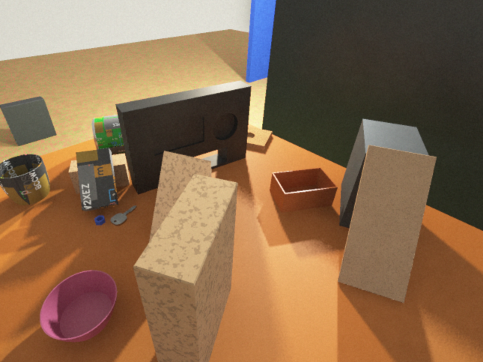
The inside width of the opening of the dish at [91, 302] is 7 centimeters.
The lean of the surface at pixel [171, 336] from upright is 0 degrees.
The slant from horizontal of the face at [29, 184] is 87 degrees.
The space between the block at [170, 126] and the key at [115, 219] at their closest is 3 centimeters.
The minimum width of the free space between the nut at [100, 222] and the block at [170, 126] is 7 centimeters.
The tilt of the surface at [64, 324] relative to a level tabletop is 1 degree.
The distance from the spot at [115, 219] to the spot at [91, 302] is 12 centimeters.
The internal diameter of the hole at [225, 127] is 5 centimeters.
